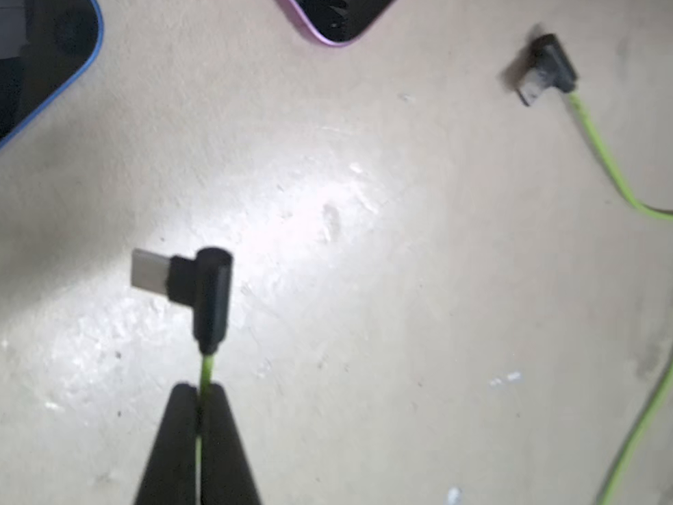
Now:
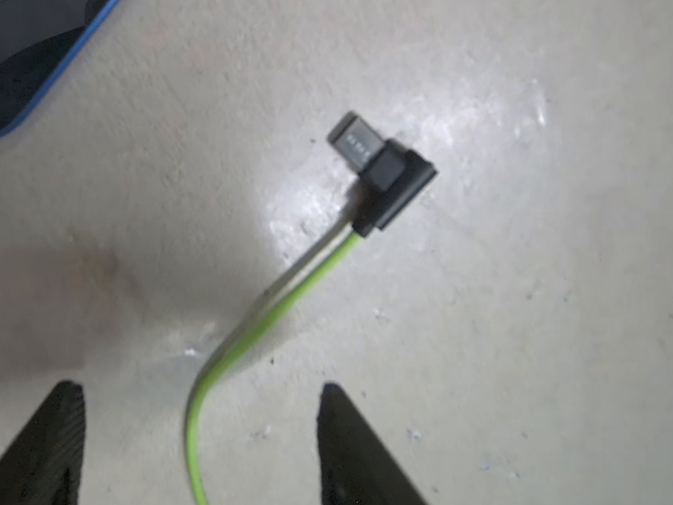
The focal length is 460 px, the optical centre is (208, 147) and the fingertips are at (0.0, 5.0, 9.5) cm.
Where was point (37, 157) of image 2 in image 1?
out of view
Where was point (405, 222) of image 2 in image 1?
[230, 305]
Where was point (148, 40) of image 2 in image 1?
[42, 156]
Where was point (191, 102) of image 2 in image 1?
[70, 203]
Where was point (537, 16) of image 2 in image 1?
[324, 165]
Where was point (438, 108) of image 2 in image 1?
[255, 223]
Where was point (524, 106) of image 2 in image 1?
[316, 226]
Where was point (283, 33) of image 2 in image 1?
[145, 160]
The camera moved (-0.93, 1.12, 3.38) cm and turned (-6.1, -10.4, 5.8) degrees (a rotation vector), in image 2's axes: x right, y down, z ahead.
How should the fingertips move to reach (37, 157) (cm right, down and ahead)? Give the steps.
Match in image 1: out of view, so can't triangulate
Depth ≈ 8.9 cm
Right of the camera = (x - centre x) · depth / focal length = (37 - 208) · 8.9 / 460 = -3.3 cm
Down from the camera = (y - centre y) · depth / focal length = (157 - 147) · 8.9 / 460 = 0.2 cm
From the fingertips = (right, down, depth) - fingertips = (-3.3, 0.2, 8.9) - (0.0, 5.0, 9.5) = (-3.3, -4.8, -0.6) cm
If I closed now, would that point be between the fingertips? no
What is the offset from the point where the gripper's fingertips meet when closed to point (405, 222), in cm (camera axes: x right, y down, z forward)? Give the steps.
Match in image 1: (230, 305)
Lens distortion: small
Without the rotation = (230, 305) rotated by (6.1, 10.4, -5.8) degrees = (327, 248)
Disparity in x = 327 - 405 = -78 px
Pixels from centre = 327 - 208 = 119 px
Depth = (focal length · move right - pixels from centre · move ahead) / disparity = (460 · (-0.93) - 119 · 3.38) / (-78) = (-427.8 - 402.22) / (-78) = -830.02 / (-78) = 10.6 cm
Right of the camera = (x - centre x) · depth / focal length = (405 - 208) · 10.6 / 460 = 4.5 cm
Down from the camera = (y - centre y) · depth / focal length = (222 - 147) · 10.6 / 460 = 1.7 cm
From the fingertips = (right, down, depth) - fingertips = (4.5, 1.7, 10.6) - (0.0, 5.0, 9.5) = (4.5, -3.3, 1.1) cm
If I closed now, would that point be between the fingertips? no
